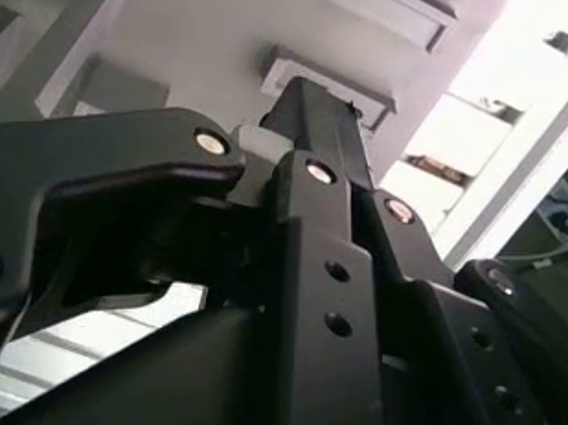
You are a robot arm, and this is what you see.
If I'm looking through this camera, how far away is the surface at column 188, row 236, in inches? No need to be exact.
4 inches

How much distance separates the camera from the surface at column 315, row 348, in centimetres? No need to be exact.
8 centimetres

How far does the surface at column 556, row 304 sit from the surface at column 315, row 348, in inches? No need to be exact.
60 inches

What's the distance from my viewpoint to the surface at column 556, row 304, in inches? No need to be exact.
59 inches

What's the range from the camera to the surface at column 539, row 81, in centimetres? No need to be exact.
32 centimetres

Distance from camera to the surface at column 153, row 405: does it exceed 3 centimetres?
yes

